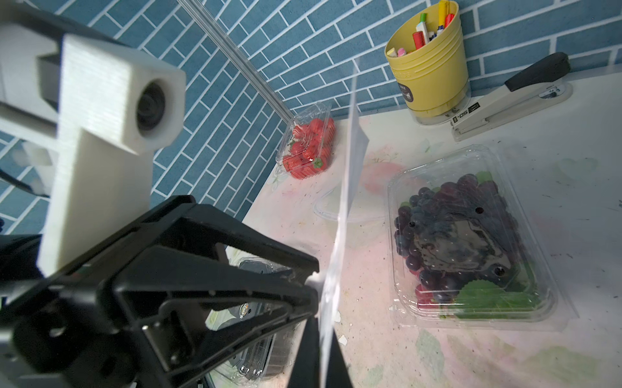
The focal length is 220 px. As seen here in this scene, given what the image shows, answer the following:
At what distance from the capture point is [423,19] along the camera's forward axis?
0.387m

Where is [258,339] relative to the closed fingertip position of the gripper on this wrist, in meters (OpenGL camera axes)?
(-0.028, -0.014, -0.014)

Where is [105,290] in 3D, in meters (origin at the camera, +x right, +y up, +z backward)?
(-0.073, -0.029, -0.076)

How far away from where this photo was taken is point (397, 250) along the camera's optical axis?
299 millimetres

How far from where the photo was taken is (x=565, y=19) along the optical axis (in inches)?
12.23

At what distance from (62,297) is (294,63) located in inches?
27.29

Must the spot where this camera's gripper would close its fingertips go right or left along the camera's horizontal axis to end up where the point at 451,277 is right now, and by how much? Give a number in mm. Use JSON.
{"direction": "right", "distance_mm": 146}

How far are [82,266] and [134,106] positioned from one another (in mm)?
60

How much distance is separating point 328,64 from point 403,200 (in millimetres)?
434

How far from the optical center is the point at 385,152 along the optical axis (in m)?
0.497

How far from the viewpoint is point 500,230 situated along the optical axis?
22.9 centimetres

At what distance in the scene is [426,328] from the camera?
0.292 metres

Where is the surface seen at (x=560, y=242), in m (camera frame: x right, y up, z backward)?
(0.291, -0.045, -0.256)

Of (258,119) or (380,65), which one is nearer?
(380,65)

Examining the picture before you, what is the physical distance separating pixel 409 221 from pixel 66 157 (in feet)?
1.034

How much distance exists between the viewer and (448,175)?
0.297m

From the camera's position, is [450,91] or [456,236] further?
[450,91]

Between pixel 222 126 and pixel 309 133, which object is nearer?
pixel 309 133

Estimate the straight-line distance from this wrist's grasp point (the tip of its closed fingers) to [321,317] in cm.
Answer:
0.9

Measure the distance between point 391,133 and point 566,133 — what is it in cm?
27.8

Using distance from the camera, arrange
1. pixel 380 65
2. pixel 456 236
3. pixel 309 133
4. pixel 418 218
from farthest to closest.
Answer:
pixel 309 133
pixel 380 65
pixel 418 218
pixel 456 236

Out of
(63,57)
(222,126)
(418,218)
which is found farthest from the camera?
(222,126)

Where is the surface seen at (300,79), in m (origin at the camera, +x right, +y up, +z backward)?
(-0.042, 0.353, -0.678)

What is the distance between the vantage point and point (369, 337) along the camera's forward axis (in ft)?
1.079

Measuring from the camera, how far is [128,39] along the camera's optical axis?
0.540 metres

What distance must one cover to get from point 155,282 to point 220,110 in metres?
0.743

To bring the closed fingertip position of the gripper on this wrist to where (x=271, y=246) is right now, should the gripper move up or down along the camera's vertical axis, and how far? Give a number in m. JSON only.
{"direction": "up", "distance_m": 0.029}
